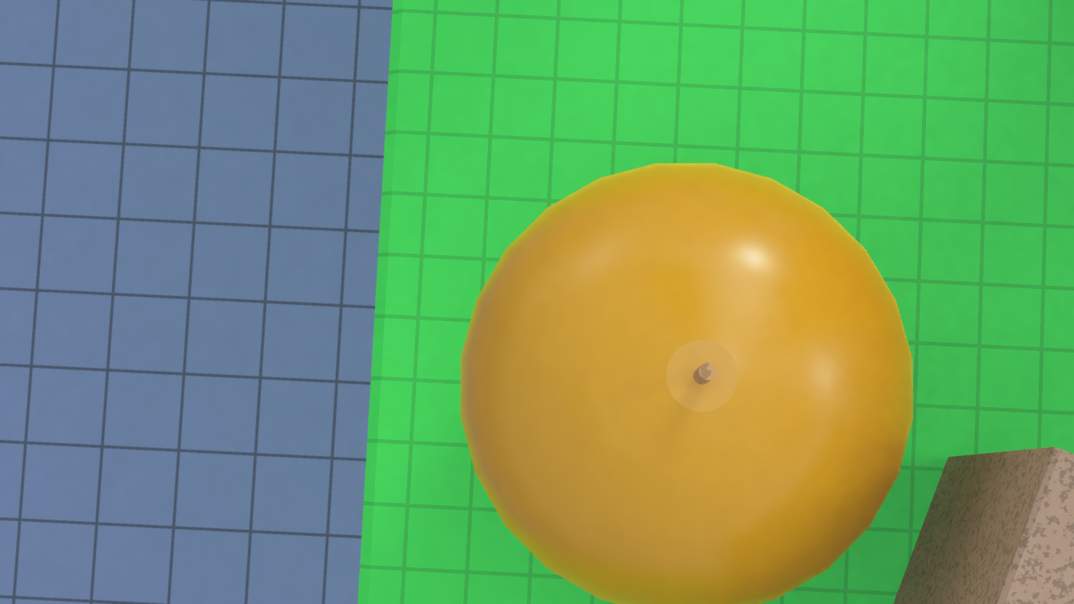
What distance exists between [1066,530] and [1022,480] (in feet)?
0.047

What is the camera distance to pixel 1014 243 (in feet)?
1.184

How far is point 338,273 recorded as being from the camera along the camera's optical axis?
1.081 m

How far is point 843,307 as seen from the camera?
30.0 cm

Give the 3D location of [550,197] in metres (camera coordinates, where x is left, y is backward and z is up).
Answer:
(-0.002, -0.361, 0.019)

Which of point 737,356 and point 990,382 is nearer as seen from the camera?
point 737,356

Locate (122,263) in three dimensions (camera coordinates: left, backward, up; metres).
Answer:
(0.223, -1.082, 0.021)

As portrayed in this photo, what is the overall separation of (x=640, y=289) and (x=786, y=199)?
1.25 inches

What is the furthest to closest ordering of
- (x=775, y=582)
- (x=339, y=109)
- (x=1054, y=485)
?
(x=339, y=109)
(x=775, y=582)
(x=1054, y=485)

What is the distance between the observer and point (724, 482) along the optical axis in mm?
292

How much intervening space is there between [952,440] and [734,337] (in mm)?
81

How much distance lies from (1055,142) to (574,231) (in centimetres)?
10.6

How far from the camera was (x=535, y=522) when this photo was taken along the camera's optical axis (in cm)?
30.7

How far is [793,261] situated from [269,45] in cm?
82.6

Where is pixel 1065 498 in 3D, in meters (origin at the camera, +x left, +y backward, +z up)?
(-0.074, -0.282, -0.028)

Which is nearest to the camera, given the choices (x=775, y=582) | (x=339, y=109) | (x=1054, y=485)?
(x=1054, y=485)

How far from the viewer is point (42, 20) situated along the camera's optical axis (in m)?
1.094

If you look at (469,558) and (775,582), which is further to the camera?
(469,558)

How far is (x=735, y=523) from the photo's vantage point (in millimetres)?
295

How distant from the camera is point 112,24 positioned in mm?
1094

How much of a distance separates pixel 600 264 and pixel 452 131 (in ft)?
0.239

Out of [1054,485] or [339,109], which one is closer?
[1054,485]

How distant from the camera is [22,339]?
1.077 metres
